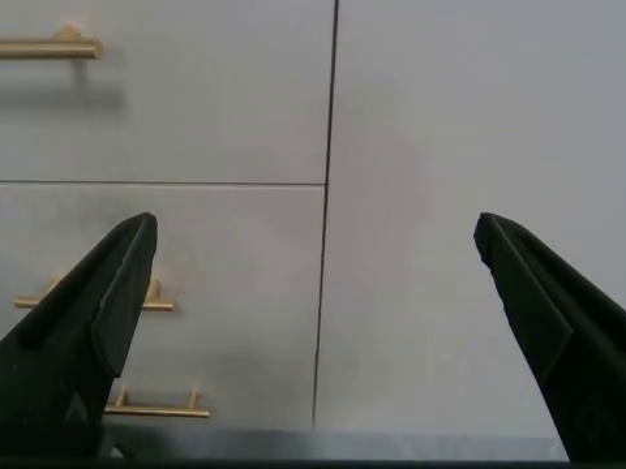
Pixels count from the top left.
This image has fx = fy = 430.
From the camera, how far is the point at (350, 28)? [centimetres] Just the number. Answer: 24.3
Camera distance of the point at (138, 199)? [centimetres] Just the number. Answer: 32.8
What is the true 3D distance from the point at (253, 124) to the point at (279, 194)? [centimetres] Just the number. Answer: 6.3
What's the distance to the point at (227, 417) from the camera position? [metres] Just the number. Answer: 0.632
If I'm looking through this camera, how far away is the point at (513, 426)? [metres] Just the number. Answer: 0.702
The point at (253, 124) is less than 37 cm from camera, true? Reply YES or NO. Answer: YES
